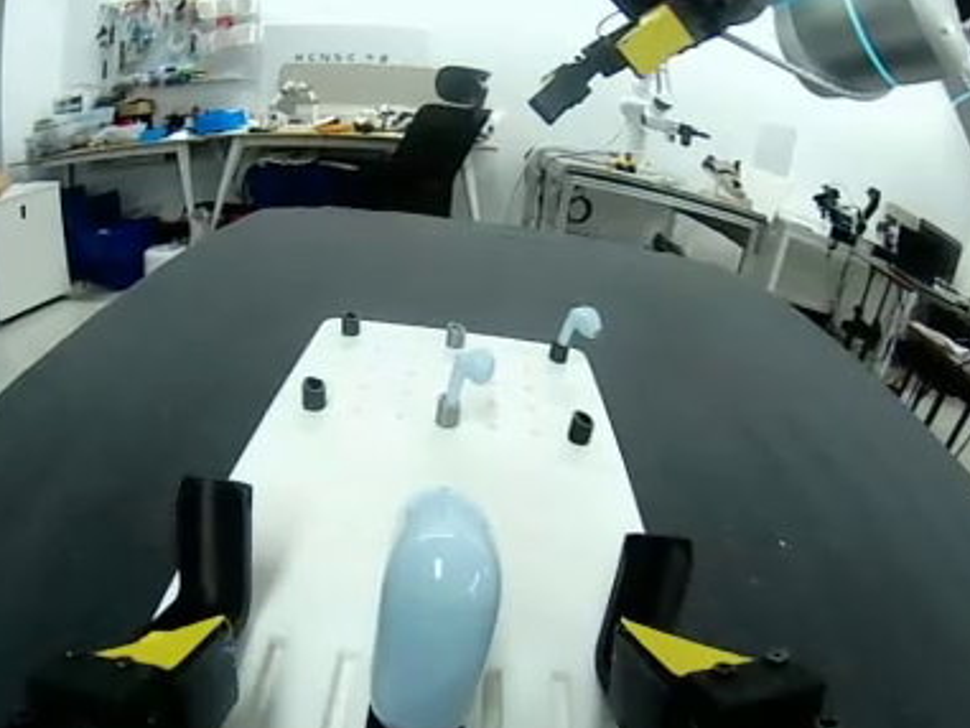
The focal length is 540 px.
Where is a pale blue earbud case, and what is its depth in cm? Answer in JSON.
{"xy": [439, 604], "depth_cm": 9.0}
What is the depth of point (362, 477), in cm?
20.3
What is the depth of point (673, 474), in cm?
23.8
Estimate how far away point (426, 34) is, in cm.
233.8
